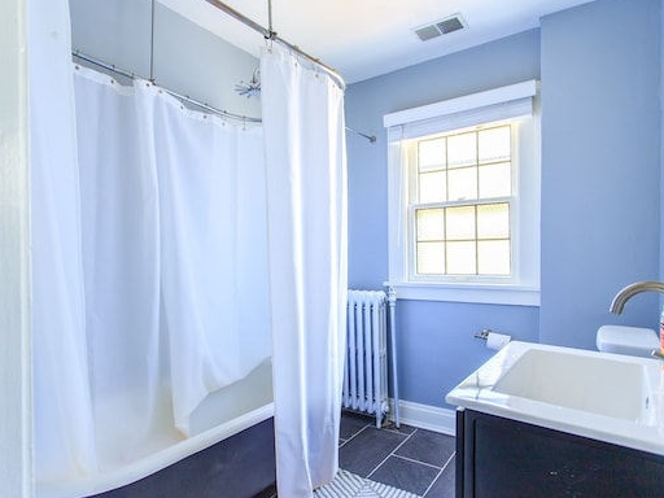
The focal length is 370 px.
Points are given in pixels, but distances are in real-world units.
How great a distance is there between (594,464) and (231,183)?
203 centimetres

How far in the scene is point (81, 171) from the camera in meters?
1.55

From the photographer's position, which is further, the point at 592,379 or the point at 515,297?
the point at 515,297

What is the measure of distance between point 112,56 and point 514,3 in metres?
2.05

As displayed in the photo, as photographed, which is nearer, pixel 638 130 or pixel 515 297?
pixel 638 130

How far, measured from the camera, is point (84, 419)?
1203 mm

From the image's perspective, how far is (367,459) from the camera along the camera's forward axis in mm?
2156

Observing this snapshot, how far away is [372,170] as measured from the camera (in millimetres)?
2753

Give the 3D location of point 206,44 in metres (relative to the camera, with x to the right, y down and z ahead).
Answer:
(-0.76, -1.24, 2.25)

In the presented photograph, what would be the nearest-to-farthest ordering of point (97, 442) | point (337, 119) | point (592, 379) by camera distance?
point (592, 379) < point (97, 442) < point (337, 119)

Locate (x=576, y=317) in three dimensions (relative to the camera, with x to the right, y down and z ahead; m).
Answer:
(1.26, 0.35, 1.97)

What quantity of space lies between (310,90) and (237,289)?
1214 millimetres

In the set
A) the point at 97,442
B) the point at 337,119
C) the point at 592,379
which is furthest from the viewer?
the point at 337,119

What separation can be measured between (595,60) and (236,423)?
8.04ft

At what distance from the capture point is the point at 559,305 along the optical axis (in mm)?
2014

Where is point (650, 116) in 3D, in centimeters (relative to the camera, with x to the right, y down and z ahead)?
(151, -63, 181)

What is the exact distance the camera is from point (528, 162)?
2.25 metres

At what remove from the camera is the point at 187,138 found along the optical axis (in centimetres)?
196

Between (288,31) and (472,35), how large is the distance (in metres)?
1.11

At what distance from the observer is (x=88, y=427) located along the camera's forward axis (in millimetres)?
1212

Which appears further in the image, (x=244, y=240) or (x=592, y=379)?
(x=244, y=240)

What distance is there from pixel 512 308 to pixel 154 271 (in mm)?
2015

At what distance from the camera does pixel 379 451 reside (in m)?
2.24
